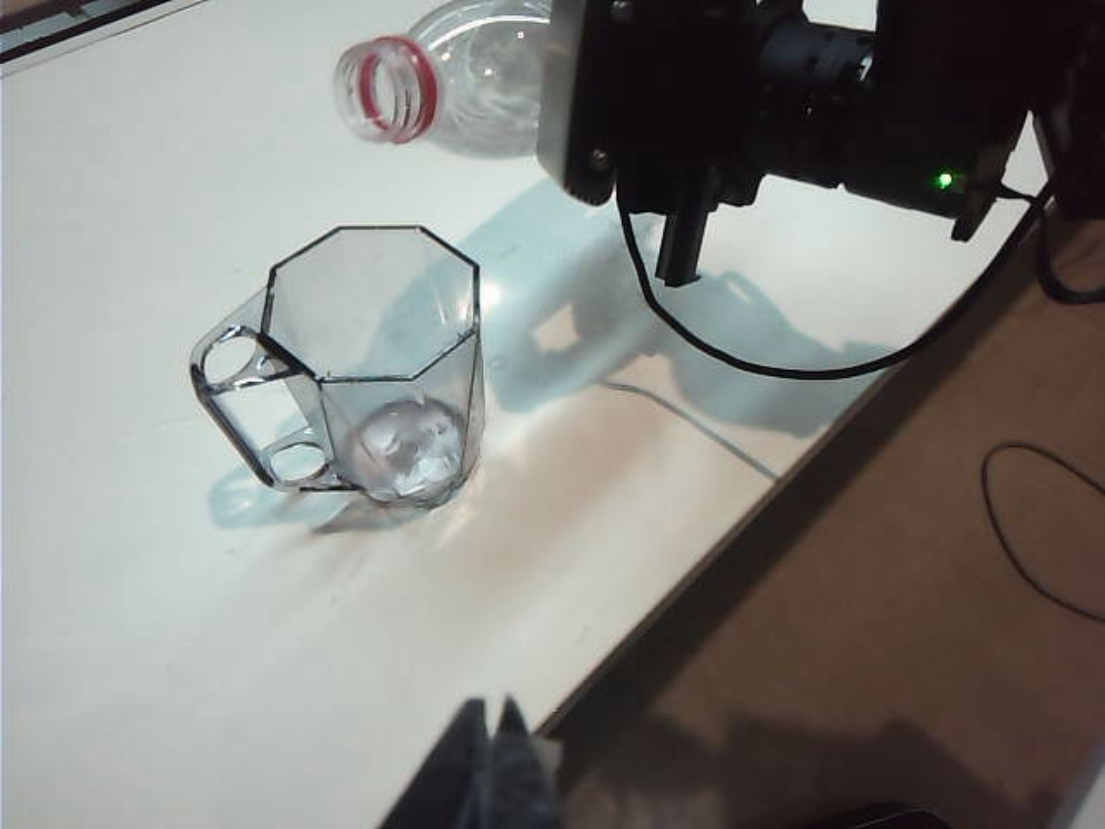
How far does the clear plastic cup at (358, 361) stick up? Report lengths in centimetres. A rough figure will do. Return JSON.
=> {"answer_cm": 10}
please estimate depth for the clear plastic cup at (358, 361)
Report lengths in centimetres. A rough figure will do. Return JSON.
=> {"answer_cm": 34}
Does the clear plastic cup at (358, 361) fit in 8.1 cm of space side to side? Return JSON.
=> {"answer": false}
